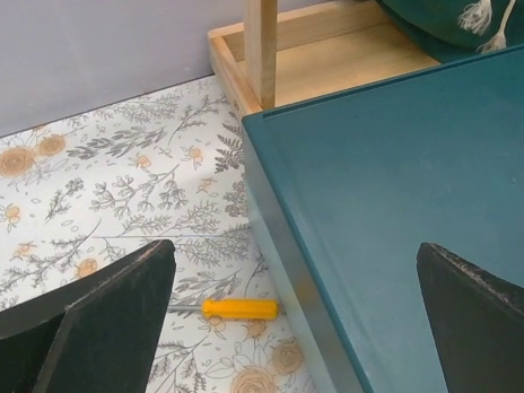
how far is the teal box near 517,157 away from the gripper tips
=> The gap between the jaw tips and the teal box near 517,157 is about 24.4cm.
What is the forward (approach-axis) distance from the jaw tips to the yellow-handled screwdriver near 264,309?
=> Along the tool axis, the yellow-handled screwdriver near 264,309 sits beyond the tool tip by 9.6cm.
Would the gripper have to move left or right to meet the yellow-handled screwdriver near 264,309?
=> To reach the yellow-handled screwdriver near 264,309, the hand has to go left.
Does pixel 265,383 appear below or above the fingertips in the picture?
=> Pixel 265,383 appears below the fingertips in the picture.
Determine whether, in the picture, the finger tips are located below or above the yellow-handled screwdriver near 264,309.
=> The finger tips appear above the yellow-handled screwdriver near 264,309 in the picture.
